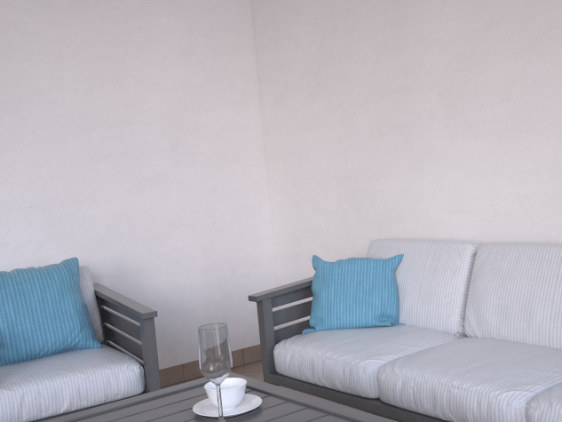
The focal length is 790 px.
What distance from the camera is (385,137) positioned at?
3919 mm

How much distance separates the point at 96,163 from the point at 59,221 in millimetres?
362

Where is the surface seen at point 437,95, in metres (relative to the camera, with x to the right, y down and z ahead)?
(0.72, -0.53, 3.61)

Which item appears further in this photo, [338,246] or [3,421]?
[338,246]

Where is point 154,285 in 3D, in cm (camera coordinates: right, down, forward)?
(-70, 41, 436)

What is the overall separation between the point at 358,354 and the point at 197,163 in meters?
1.83

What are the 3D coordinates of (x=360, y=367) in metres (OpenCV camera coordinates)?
(0.31, 0.60, 3.03)

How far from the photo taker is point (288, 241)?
469 centimetres

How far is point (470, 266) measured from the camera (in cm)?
331

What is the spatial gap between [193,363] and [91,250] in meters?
0.90

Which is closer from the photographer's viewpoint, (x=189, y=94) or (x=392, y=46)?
(x=392, y=46)

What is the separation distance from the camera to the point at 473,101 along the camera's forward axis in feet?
11.3

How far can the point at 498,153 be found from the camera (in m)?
3.37

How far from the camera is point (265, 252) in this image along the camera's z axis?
4.79m

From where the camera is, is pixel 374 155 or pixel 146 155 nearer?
pixel 374 155

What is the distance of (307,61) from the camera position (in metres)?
4.36

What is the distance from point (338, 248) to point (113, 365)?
4.86 ft

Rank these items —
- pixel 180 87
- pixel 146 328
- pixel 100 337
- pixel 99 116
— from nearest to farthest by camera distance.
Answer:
pixel 146 328
pixel 100 337
pixel 99 116
pixel 180 87

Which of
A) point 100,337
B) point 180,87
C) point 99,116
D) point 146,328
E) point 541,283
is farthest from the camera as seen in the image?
point 180,87

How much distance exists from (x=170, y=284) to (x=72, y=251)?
60 centimetres

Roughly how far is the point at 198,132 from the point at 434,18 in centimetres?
158

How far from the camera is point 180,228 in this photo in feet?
14.6

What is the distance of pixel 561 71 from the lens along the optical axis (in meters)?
3.07
